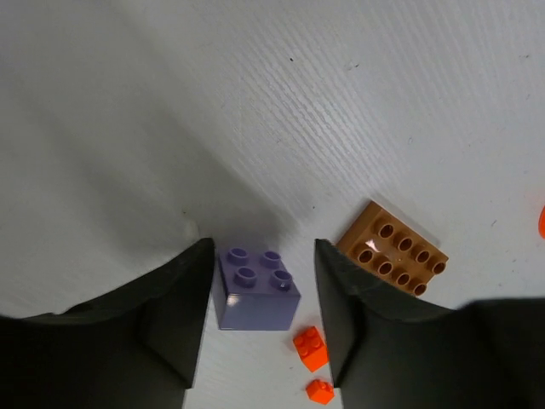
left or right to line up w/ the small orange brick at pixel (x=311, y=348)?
right
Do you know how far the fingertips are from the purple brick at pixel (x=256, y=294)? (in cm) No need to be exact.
3 cm
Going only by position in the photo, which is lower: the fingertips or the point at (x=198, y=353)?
the point at (x=198, y=353)
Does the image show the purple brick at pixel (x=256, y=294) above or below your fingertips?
below
